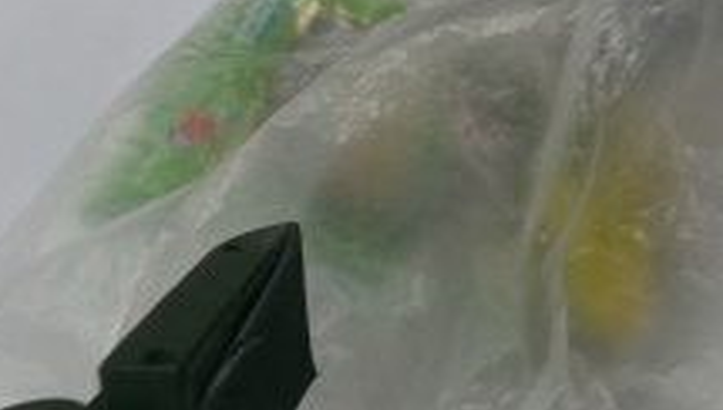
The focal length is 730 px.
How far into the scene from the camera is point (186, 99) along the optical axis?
9.90 inches

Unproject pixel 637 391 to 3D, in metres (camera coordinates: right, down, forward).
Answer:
(0.077, 0.052, 0.194)

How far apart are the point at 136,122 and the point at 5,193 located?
44mm

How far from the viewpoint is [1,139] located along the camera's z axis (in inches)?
9.90

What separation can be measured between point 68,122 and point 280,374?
0.636ft

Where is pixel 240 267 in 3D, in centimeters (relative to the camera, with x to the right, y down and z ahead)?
(-1.3, 0.7, 8.7)

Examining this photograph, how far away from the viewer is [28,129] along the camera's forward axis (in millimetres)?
254

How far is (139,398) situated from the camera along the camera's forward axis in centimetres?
6.8

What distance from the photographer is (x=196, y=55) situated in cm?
26.2

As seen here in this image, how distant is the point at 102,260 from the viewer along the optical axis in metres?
0.223

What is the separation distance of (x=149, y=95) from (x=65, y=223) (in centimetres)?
5.0

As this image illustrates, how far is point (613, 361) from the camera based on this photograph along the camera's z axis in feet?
0.638

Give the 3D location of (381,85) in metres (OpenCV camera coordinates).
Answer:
(0.005, -0.028, 0.175)

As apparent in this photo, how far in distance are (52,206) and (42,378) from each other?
0.181ft

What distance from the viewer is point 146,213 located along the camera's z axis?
22.8cm

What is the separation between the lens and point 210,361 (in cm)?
7.3

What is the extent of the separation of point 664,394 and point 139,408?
16.7 cm

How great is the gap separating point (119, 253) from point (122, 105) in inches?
2.34
